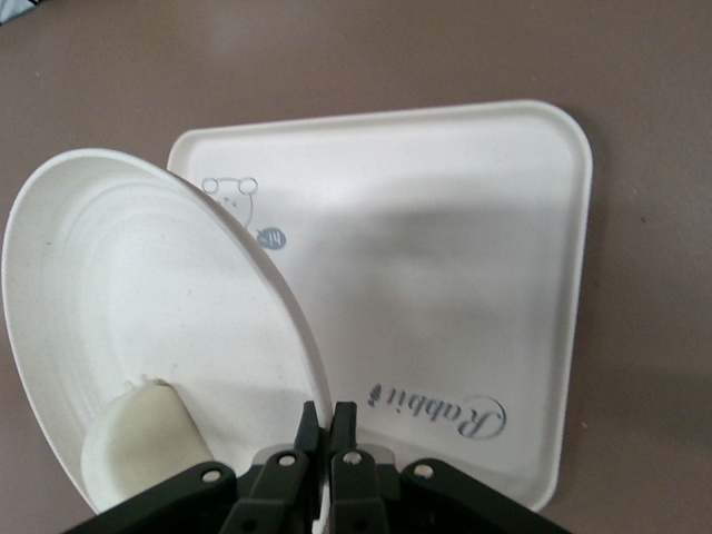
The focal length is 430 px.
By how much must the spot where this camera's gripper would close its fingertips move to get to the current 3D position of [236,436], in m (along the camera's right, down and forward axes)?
(-0.041, 0.012, 0.019)

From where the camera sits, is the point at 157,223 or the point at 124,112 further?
the point at 124,112

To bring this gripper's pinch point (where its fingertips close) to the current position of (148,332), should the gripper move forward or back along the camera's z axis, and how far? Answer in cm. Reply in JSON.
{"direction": "forward", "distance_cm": 2.4}

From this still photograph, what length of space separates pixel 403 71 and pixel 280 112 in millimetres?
94

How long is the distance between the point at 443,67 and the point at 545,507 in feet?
0.82

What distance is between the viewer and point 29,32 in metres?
0.47

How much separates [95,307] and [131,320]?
0.85 inches

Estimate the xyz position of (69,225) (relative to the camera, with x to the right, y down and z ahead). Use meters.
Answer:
(-0.121, -0.018, 0.179)

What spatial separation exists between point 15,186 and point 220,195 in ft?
1.20

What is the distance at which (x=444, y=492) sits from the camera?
10.0cm

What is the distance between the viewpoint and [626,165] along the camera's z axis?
0.655 feet

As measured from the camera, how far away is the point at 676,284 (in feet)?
0.64

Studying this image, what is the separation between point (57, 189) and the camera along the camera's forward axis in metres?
0.17

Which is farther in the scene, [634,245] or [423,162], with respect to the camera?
[423,162]

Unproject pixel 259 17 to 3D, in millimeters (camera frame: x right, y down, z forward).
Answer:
(-70, -178, 302)

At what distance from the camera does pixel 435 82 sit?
0.24 meters

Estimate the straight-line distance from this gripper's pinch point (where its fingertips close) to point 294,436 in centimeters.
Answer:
1.6

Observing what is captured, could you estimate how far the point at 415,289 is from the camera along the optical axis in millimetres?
259

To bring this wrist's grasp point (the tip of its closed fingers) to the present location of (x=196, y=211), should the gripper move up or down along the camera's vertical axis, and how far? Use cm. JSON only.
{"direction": "up", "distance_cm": 8.0}

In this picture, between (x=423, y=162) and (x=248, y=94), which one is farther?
(x=248, y=94)

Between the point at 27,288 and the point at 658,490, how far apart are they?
0.31m

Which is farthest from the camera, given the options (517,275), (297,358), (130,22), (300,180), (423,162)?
(130,22)

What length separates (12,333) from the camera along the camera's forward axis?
0.653ft

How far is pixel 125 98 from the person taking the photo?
391mm

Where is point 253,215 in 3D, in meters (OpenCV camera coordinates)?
(-0.079, -0.040, 0.321)

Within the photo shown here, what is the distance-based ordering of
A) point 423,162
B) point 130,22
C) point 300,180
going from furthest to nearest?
point 130,22 > point 300,180 > point 423,162

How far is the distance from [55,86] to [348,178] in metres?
0.39
